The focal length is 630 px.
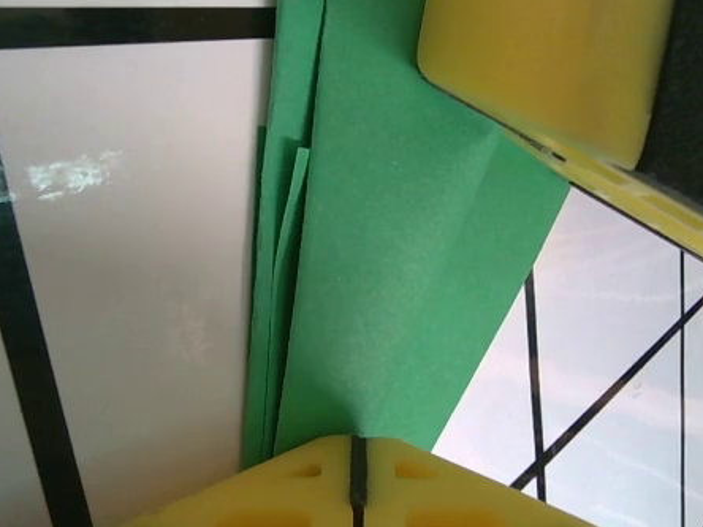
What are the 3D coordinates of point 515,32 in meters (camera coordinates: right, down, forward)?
(0.018, -0.025, 0.068)

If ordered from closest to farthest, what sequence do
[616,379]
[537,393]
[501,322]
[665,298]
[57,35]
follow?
[57,35], [501,322], [537,393], [616,379], [665,298]

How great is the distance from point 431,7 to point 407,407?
64 mm

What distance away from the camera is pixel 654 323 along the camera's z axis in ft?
0.64

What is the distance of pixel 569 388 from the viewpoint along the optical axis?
0.16 meters

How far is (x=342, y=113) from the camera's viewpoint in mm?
85

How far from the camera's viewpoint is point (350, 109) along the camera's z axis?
0.281ft

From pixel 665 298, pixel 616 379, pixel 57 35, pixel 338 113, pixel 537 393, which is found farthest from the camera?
pixel 665 298

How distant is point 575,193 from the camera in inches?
5.83

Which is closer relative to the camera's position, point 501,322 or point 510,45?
point 510,45

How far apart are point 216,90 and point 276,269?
0.03 m

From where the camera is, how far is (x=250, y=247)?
0.08 meters

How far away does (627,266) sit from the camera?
176 mm

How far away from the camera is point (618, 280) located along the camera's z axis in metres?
0.17

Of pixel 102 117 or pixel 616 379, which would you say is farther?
pixel 616 379

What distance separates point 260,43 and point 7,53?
0.104 feet

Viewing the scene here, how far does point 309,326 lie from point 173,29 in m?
0.04

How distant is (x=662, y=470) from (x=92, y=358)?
0.21 metres

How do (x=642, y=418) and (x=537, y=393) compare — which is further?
(x=642, y=418)

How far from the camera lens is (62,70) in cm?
6.4

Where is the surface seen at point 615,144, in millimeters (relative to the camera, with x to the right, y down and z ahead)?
(26, -12, 60)

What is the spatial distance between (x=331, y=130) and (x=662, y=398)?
0.17 metres

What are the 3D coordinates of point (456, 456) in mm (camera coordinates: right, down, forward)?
(21, 38, 124)
